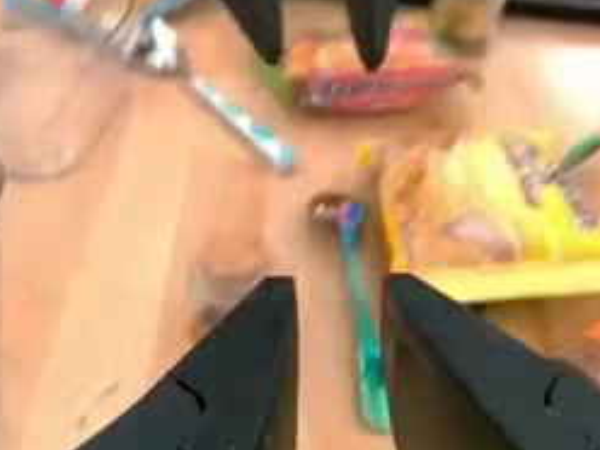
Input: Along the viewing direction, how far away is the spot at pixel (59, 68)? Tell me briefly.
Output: 55.7 cm or so.
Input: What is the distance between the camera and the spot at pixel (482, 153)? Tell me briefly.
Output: Estimated at 44.2 cm.
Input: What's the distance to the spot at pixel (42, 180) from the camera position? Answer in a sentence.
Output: Its depth is about 45.2 cm.
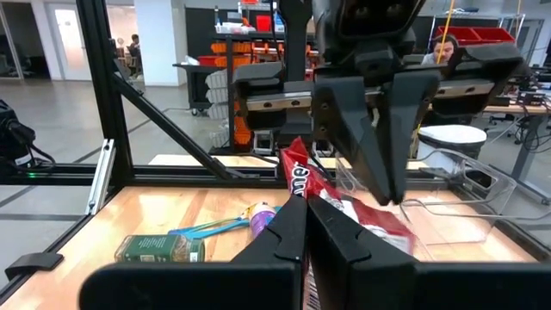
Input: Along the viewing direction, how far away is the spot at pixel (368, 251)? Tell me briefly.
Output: 6.1 cm or so.
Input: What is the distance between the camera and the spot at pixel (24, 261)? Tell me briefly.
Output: Estimated at 37.1 cm.
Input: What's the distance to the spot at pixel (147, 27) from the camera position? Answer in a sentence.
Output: Its depth is about 468.9 cm.
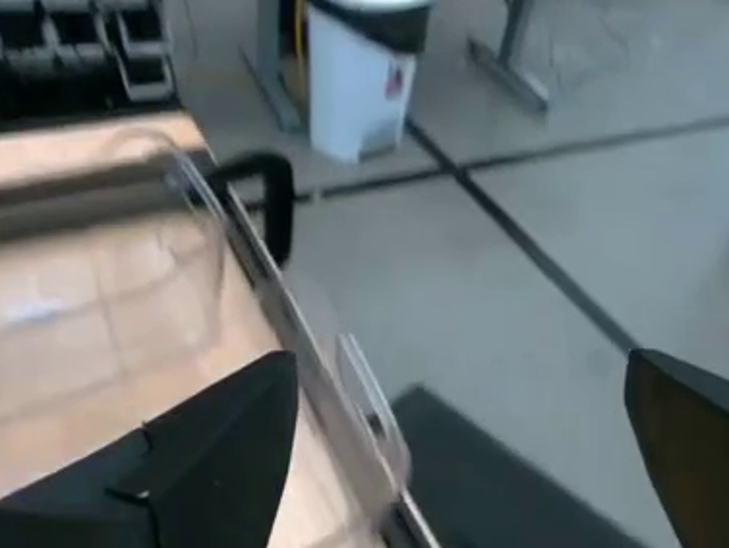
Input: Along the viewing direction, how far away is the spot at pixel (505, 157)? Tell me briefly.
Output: 232.3 cm or so.
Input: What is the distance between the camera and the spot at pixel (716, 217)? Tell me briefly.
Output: Estimated at 213.5 cm.
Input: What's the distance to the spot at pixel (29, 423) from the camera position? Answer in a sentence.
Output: Its depth is about 43.3 cm.
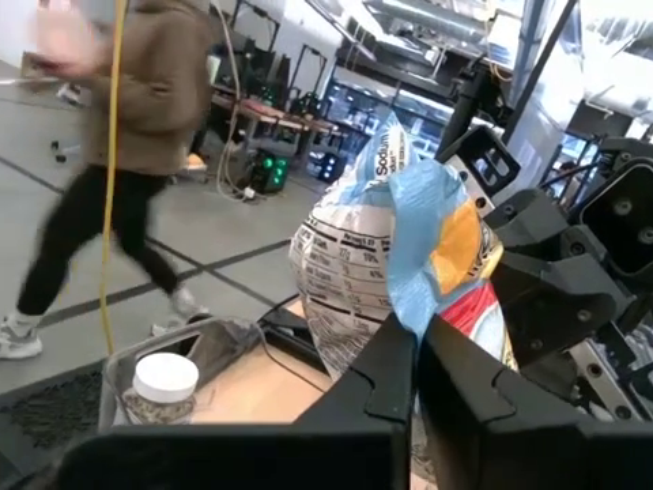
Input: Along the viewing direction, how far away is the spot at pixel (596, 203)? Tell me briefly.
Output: 21.3 cm or so.
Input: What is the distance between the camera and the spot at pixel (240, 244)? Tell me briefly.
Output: Estimated at 323.9 cm.
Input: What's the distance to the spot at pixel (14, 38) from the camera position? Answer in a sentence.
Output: Its depth is about 537.5 cm.
